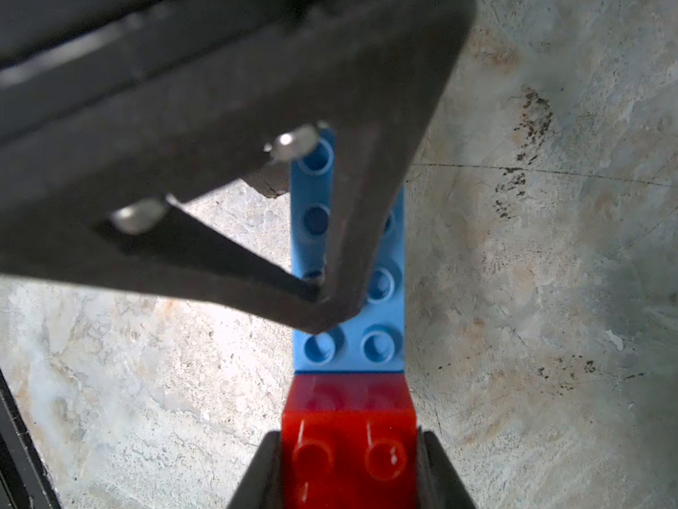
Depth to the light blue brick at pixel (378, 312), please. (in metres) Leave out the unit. 0.103
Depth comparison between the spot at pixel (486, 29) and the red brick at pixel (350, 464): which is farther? spot at pixel (486, 29)
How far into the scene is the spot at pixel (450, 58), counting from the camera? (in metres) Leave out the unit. 0.045
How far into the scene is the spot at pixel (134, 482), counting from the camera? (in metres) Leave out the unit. 0.196
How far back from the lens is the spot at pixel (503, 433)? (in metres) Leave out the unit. 0.191
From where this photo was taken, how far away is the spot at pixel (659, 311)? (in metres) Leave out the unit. 0.184
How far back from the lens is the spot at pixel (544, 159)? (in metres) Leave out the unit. 0.177
